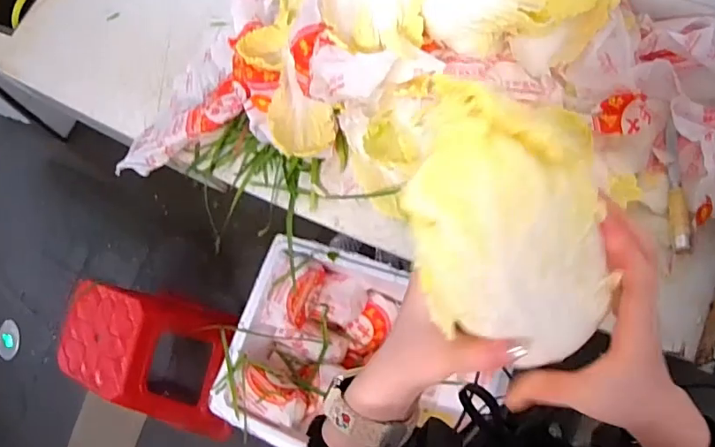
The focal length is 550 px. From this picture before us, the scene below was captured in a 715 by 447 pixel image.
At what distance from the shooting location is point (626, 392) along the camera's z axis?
0.269 meters

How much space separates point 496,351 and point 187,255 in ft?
5.967

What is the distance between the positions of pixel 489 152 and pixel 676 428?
0.749ft

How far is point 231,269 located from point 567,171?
169.9 centimetres

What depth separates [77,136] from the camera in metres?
2.150

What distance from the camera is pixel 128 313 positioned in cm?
125.4

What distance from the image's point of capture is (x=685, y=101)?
628 mm

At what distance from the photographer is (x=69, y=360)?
1304mm

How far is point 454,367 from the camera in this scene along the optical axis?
0.876 feet

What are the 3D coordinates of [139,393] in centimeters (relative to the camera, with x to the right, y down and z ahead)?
(-56.0, 43.4, 125.7)

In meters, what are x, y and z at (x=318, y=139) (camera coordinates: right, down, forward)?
(-0.058, -0.121, 0.787)

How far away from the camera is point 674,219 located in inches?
23.57

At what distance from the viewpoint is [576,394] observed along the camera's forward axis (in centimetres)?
26.9

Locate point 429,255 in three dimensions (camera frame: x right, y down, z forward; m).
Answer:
(0.030, 0.013, 0.223)

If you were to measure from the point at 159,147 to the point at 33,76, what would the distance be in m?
0.678

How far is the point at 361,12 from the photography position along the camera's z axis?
26.05 inches

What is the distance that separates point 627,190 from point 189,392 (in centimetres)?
148.8
